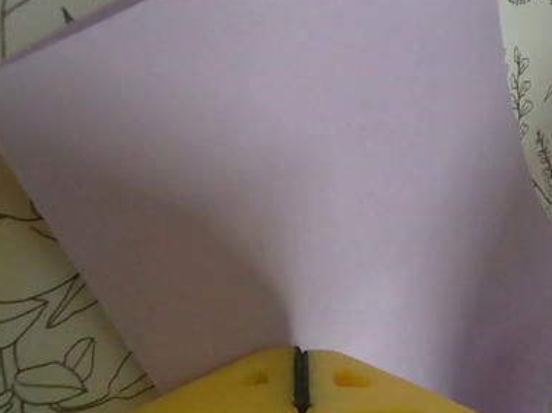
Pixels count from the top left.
> tcp to the paper at (270, 158) along the approach axis, how far
Reply in plain English.
I'd say 1.2 centimeters.
> To get my fingers lined up with the paper at (270, 158), which way and how far do I move sideways? Reply in plain English.
Probably 0.5 centimeters left.
> how much up/down does the arm need to go, in the end effector's frame, to face the paper at (270, 158) straight on
Reply in plain English.
Move 3.5 centimeters up.
